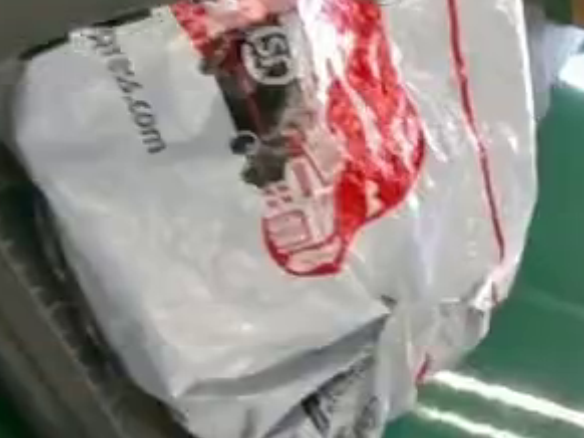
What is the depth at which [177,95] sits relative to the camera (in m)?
0.220

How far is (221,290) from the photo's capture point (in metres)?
0.267

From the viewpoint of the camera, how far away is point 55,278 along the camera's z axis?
282 millimetres

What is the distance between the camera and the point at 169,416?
338 millimetres

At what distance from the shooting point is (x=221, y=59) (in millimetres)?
220

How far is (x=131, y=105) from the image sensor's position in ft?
0.715

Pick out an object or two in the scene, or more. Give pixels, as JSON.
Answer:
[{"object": "parcel", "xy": [289, 189]}]

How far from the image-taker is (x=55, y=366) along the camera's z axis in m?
0.291

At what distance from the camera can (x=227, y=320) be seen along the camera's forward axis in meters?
0.275
